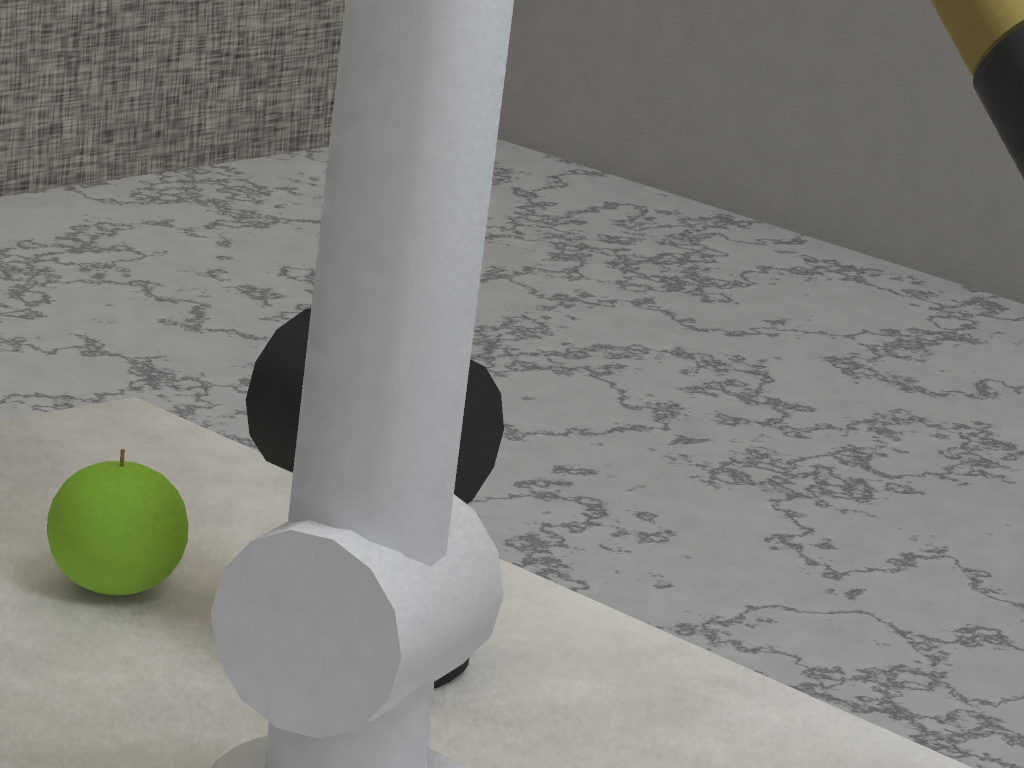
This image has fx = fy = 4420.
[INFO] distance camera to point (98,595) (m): 2.60
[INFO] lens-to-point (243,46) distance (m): 6.63
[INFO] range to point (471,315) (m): 2.18
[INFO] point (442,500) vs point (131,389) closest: point (442,500)
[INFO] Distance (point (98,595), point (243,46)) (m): 4.09
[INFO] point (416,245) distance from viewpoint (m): 2.14
